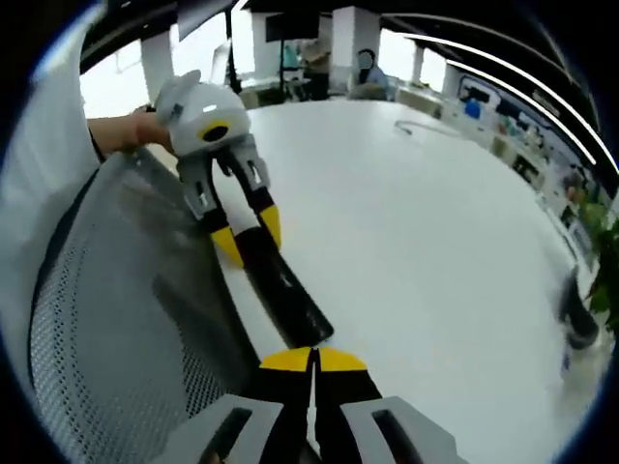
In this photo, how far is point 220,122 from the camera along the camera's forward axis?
129 mm

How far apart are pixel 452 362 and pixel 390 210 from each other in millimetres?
222

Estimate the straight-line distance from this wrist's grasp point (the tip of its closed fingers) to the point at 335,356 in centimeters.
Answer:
3.6

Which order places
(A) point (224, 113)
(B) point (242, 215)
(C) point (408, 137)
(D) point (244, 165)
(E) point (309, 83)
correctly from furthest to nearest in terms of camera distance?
1. (E) point (309, 83)
2. (C) point (408, 137)
3. (B) point (242, 215)
4. (D) point (244, 165)
5. (A) point (224, 113)

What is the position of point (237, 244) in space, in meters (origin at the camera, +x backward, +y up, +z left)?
(-0.220, 0.006, 0.082)

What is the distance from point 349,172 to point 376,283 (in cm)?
21.9

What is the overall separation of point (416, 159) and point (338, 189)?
0.837 feet

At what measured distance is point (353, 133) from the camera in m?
0.47

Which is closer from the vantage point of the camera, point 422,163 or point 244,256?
point 244,256

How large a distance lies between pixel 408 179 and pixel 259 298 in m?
0.33

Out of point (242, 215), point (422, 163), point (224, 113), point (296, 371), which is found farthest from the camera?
point (422, 163)

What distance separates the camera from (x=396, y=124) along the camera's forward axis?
1.917 ft

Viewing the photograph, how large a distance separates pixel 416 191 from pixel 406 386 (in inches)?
11.99

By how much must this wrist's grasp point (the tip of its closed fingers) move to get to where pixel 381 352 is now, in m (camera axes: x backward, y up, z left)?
(-0.038, -0.041, -0.054)

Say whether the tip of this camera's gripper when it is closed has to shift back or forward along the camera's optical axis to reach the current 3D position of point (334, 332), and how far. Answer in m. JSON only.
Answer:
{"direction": "forward", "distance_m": 0.038}

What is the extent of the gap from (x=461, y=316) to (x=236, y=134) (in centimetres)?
30.9

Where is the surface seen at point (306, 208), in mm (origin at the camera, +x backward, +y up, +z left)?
(-281, 57, 6)

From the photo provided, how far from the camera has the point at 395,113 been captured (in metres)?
0.71

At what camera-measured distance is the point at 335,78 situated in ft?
8.15

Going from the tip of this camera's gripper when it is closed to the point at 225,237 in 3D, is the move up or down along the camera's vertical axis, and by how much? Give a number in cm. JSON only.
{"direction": "up", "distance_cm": 6.7}

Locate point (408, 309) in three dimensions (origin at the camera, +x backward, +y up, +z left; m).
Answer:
(-0.191, -0.064, -0.102)

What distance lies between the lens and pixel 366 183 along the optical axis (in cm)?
32.5

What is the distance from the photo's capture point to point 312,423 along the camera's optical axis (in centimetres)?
12.5

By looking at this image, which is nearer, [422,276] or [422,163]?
[422,276]

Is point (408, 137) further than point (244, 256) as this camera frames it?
Yes

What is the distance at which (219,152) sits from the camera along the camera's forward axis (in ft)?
0.60

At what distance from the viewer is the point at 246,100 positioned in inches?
85.57
